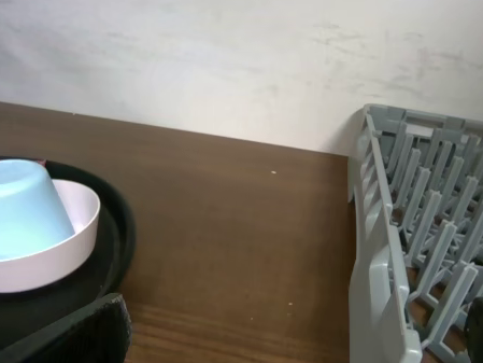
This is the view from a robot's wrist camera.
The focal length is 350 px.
[INFO] L/R of the white bowl located at (17,274) w.r.t. gripper: Left.
[INFO] the blue cup located at (17,222) observed depth: 25.8 cm.
[INFO] tool tip to the white bowl located at (17,274) along axis: 13.6 cm.
[INFO] the blue cup located at (17,222) horizontal offset from tool tip: 20.7 cm left.
